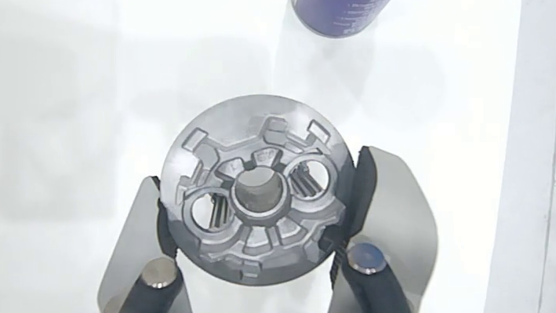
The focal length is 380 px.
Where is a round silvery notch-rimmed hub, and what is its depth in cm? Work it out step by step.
Location: (253, 158)
Edges: (224, 280), (284, 98)
Size in pixels = sqrt((284 - 224)**2 + (280 - 98)**2) = 192 px
True size ~ 5.3 cm
Distance = focal length * true size / size in pixels = 380 * 5.3 / 192 = 10.5 cm
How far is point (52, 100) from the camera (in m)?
0.189
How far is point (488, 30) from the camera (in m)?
0.181
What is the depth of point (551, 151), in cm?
79.1
